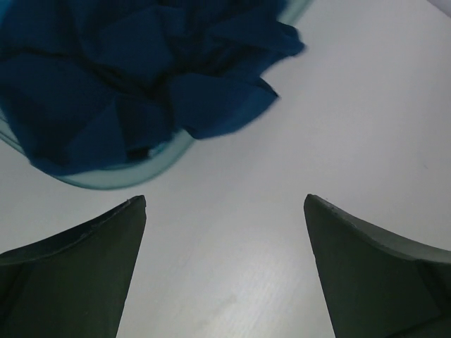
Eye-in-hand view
Operator: how far is the teal bin near (106, 179) off the gripper centerline, left or right?
(A) 9.5 cm to the left
(B) 9.5 cm to the right
Robot: (A) 9.5 cm to the left
Operator: How far forward, along the gripper's axis, is the teal bin near (106, 179) from the tips of the jaws?
(A) 5.4 cm
(B) 1.7 cm
(C) 3.0 cm
Robot: (A) 5.4 cm
